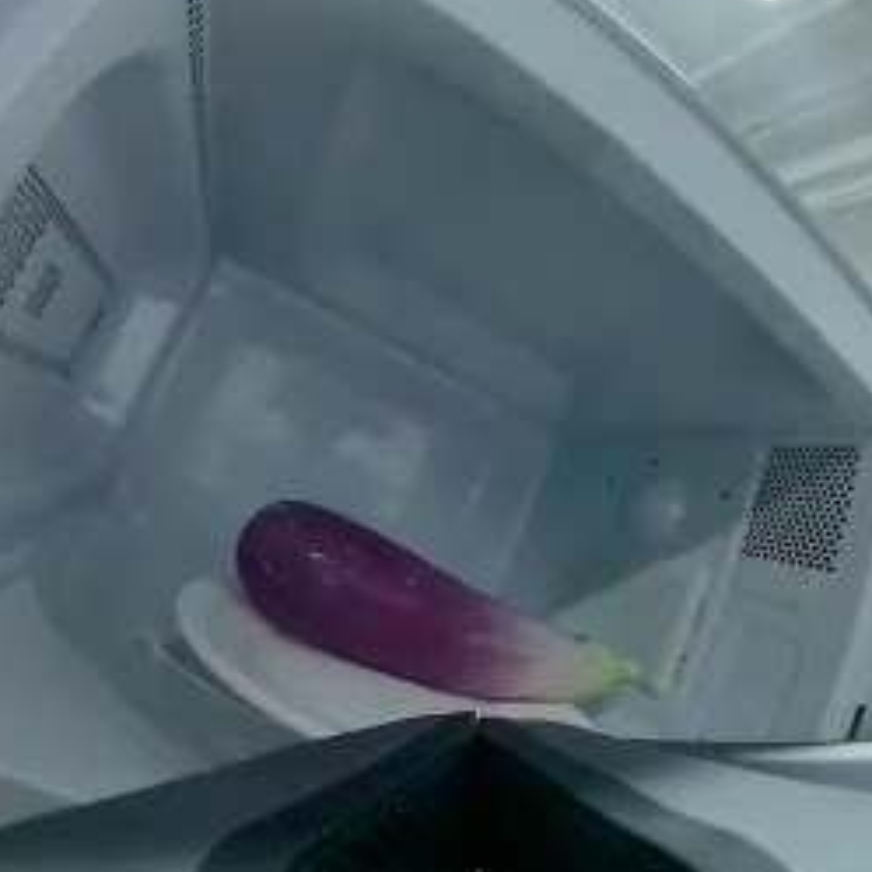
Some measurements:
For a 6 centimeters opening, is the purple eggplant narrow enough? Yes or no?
Yes

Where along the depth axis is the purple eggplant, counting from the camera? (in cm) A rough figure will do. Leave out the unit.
16

